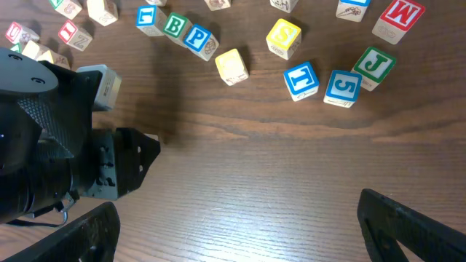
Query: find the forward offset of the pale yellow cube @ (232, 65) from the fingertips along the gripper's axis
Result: 8.5in
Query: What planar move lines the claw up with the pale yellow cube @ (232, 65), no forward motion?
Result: 0.0in right and 0.9in up
